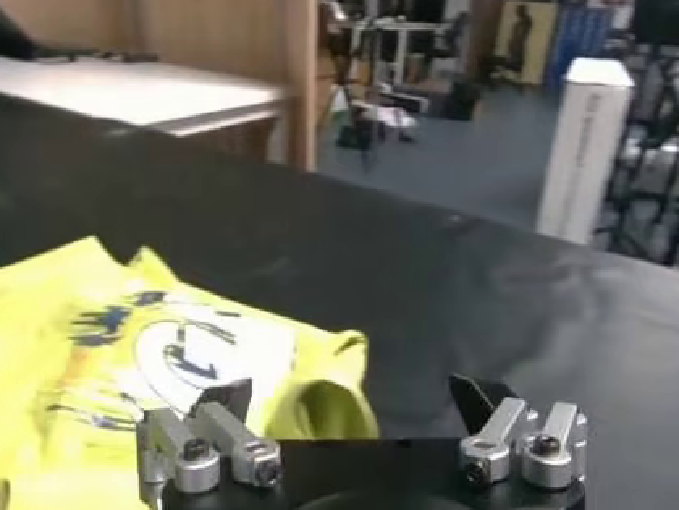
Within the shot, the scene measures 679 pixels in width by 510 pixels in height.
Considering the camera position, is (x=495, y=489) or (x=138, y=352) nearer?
(x=495, y=489)

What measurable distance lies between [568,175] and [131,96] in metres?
0.943

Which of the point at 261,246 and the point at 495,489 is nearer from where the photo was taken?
the point at 495,489

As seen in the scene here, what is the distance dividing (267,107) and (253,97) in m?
0.045

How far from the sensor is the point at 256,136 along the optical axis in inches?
54.77

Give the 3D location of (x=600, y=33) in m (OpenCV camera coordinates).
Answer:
(2.838, -2.411, 5.866)

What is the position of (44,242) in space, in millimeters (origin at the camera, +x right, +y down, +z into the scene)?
(-269, -12, 476)

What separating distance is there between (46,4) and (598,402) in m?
2.219

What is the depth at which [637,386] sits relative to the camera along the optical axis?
1.141 feet

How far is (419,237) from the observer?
541mm

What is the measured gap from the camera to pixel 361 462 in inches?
6.07

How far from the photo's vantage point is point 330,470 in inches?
5.91

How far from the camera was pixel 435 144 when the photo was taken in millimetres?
4207

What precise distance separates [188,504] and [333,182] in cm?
56.0

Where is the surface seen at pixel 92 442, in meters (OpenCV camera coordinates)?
(-0.115, 0.087, 0.243)

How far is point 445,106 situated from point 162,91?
4369mm

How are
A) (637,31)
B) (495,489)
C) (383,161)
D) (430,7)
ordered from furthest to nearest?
1. (430,7)
2. (383,161)
3. (637,31)
4. (495,489)

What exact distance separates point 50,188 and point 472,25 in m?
6.445

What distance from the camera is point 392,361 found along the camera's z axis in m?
0.353

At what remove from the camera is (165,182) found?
0.636 m

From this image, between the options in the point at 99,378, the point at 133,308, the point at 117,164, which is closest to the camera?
the point at 99,378

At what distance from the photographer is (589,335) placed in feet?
1.304

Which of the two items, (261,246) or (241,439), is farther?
(261,246)
